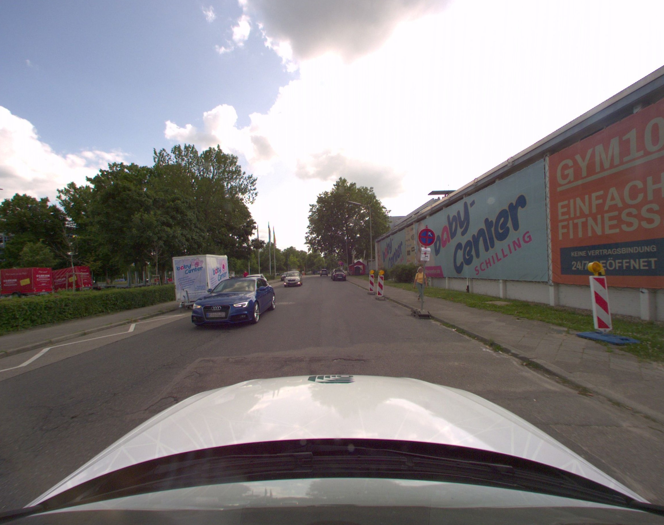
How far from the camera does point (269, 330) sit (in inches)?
281

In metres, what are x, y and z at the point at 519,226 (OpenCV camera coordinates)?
(10.28, -1.93, 15.53)

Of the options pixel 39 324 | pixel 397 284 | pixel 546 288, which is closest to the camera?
pixel 39 324

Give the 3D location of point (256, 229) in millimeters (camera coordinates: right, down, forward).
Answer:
(-15231, -6378, 55236)

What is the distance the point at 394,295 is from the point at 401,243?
79.2ft

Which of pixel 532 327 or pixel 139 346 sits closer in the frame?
pixel 139 346

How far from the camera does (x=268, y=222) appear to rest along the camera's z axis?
58763mm

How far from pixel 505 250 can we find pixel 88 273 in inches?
1332

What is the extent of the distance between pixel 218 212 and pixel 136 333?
3358 cm

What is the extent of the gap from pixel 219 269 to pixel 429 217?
21.3 meters

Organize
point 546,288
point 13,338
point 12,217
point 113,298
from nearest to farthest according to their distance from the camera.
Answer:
point 13,338
point 113,298
point 546,288
point 12,217

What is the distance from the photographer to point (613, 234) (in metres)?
10.6

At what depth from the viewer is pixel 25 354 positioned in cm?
598

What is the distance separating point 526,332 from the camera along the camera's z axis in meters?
6.14

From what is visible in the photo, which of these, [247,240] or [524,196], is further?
[247,240]

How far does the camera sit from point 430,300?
40.4ft

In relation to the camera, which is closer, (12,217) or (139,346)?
(139,346)

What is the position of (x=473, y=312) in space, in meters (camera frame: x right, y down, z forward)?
(4.49, 1.58, 8.86)

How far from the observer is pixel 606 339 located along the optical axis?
5.33 metres

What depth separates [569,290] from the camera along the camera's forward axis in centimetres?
1283

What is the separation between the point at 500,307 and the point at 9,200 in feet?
259

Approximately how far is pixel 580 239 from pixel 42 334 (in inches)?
772

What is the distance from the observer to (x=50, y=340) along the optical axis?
7048 millimetres
